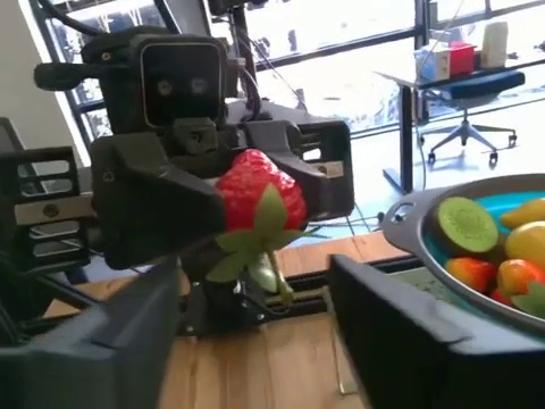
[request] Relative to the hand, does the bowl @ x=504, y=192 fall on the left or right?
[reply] Right.
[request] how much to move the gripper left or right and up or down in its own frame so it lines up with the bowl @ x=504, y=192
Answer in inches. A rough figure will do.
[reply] Right by 9 in, then down by 2 in.
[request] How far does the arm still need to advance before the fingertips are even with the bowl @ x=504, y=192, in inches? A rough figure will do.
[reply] 8 in.
